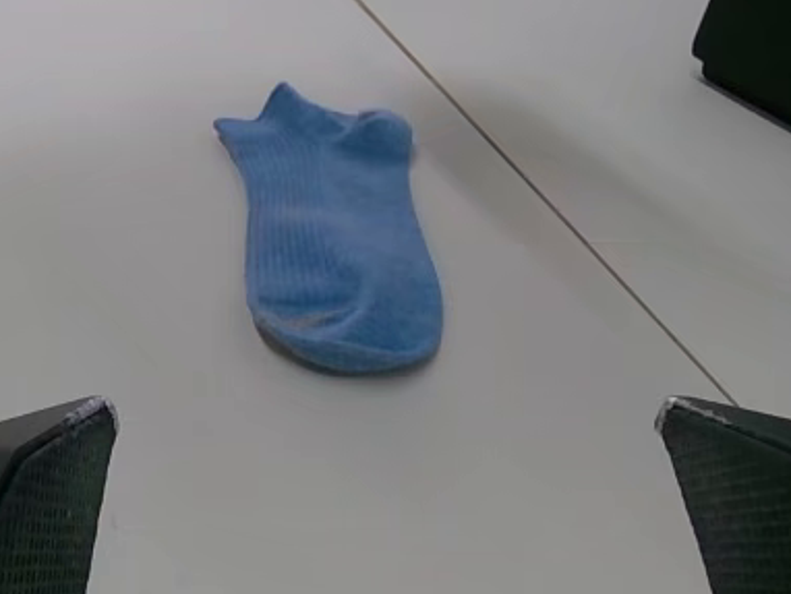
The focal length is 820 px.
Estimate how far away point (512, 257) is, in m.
0.351
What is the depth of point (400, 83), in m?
0.482
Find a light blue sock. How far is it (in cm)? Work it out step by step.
Location: (340, 272)
Opposite edges: (247, 243), (412, 213)
Span in pixels = sqrt((412 - 247)^2 + (243 - 213)^2) = 168 px
Physical span: about 7.1 cm
Depth = focal length * physical span / span in pixels = 820 * 7.1 / 168 = 34.7 cm
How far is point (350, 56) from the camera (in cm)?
51.0
